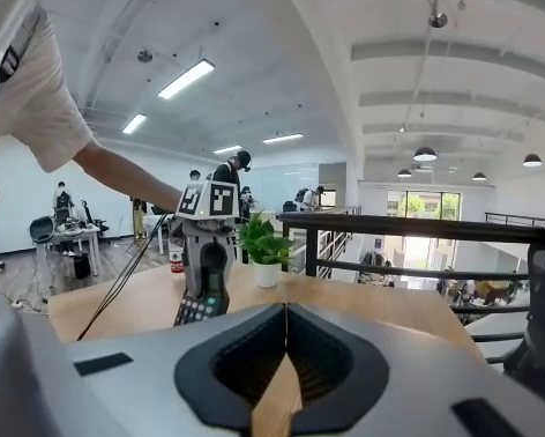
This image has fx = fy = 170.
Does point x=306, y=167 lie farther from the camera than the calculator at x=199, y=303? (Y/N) Y
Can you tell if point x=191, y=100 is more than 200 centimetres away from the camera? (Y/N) Y
